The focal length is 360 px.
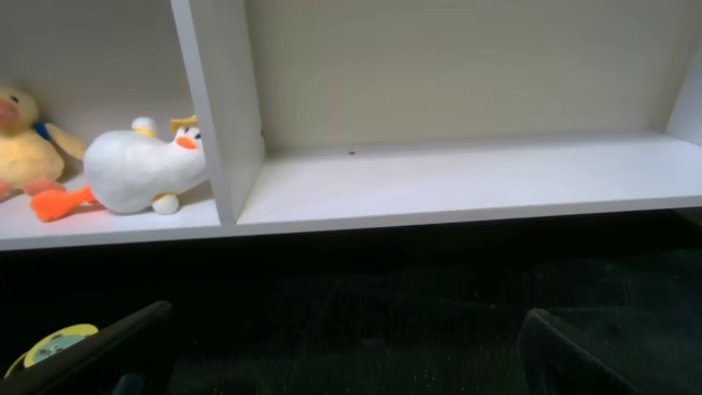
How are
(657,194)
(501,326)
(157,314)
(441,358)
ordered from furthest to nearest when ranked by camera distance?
1. (657,194)
2. (501,326)
3. (441,358)
4. (157,314)

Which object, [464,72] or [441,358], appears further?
[464,72]

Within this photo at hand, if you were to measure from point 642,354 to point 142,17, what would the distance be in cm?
56.5

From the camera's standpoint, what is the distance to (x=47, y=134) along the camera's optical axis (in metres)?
0.410

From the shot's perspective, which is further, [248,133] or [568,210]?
[248,133]

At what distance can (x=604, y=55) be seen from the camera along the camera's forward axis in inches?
17.68

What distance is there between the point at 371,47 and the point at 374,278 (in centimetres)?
26.9

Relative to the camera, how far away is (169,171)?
32.0 cm

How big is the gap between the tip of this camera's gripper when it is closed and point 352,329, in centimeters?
23.6

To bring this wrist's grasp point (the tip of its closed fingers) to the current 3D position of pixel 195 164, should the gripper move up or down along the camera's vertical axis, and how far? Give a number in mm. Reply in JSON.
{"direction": "up", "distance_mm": 64}

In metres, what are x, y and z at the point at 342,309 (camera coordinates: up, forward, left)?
(-0.103, 0.341, 0.006)

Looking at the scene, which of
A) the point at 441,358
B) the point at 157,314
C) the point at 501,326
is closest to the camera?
the point at 157,314

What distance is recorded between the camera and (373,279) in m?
0.379

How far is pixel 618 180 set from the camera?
0.365 meters

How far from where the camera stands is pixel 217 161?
291 millimetres

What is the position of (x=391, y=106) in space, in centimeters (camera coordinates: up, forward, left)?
(12.1, 46.3, -5.4)

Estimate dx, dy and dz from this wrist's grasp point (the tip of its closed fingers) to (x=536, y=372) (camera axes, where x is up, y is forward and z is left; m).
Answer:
(-0.011, -0.012, -0.046)

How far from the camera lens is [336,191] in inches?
14.29

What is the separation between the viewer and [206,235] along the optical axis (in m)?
0.318

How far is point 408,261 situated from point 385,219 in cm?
10.3

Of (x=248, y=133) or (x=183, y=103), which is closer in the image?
(x=248, y=133)

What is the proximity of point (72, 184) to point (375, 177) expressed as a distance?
33.9cm

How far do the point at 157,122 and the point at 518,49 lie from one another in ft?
1.470

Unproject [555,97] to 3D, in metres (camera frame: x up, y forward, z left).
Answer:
(0.137, 0.470, -0.272)

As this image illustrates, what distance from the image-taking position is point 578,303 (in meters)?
0.333

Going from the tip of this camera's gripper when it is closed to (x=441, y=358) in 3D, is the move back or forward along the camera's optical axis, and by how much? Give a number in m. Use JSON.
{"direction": "forward", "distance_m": 0.189}

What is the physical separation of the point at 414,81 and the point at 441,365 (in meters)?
0.326
